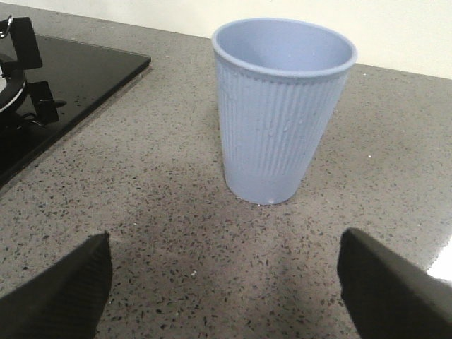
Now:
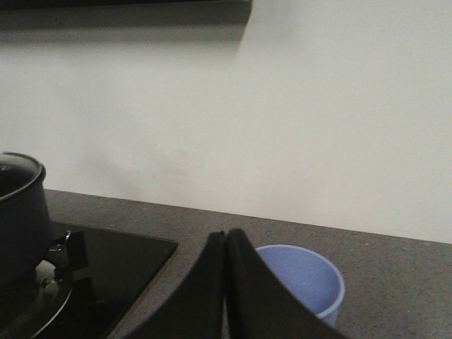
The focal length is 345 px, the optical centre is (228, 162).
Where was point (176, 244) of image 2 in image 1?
[148, 59]
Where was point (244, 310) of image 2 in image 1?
on the gripper
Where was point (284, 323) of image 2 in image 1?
on the gripper
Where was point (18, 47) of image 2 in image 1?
out of view
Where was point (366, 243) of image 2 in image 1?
[365, 73]
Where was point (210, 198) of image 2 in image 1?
[191, 20]
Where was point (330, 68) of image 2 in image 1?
out of view
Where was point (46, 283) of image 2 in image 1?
out of view
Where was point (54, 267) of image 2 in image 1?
[0, 63]
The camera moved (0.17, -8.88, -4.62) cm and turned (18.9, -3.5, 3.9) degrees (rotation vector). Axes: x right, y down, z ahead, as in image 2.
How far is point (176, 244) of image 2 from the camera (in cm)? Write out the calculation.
Match in image 1: (148, 59)
Lens distortion: small
Corrected for the turn = (148, 59) rotated by (-18.9, 3.5, -3.9) degrees = (170, 181)
Shift in y = 181 - 244 = -63 px
Pixels from centre = 181 - 162 = 19 px
Depth = (focal length * move down - pixels from centre * move ahead) / shift = (345 * (-8.88) - 19 * (-4.62)) / (-63) = (-3063.6 - (-87.78)) / (-63) = -2975.82 / (-63) = 47.2 cm
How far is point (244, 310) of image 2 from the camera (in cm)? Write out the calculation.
Match in image 1: it moves with the camera, so can't triangulate
Depth by eye ≈ 6.9 cm
